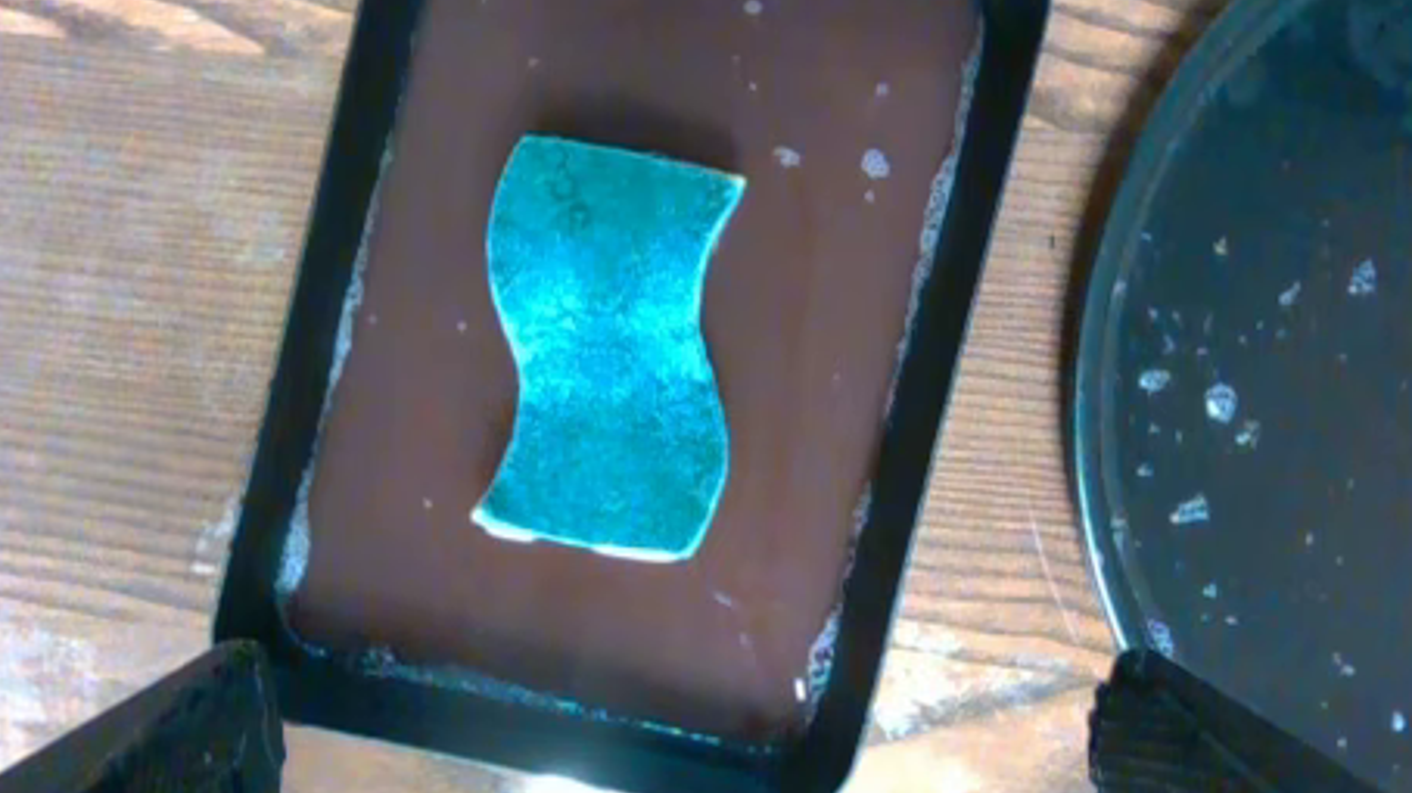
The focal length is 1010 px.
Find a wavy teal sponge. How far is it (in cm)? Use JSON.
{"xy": [608, 219], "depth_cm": 28.9}
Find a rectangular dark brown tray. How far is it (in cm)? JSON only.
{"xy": [421, 719], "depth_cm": 30.5}
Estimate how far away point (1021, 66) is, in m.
0.301
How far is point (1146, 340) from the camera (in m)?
0.327
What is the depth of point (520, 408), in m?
0.298
